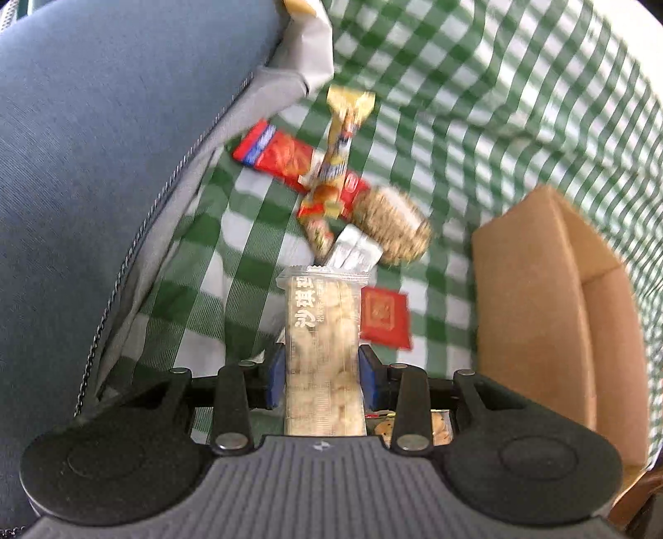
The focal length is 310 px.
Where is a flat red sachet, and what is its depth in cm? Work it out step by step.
Location: (385, 317)
Edge pixels: (385, 346), (387, 288)
Span in pixels = √((387 - 385)² + (346 - 288)²) = 58 px
Real span ≈ 5.2 cm
Depth = focal length × real span / span in pixels = 310 × 5.2 / 58 = 27.8 cm
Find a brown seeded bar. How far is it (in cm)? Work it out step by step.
Location: (394, 228)
Edge pixels: (365, 189), (418, 259)
Span in pixels = √((418 - 365)² + (259 - 189)²) = 88 px
Real span ≈ 8.6 cm
Depth = focal length × real span / span in pixels = 310 × 8.6 / 88 = 30.3 cm
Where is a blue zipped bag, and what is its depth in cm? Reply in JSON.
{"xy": [104, 166], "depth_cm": 11.0}
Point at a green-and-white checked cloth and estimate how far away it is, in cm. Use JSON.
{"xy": [477, 83], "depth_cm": 36.7}
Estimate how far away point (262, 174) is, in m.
0.282
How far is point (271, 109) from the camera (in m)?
0.286
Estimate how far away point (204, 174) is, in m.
0.244
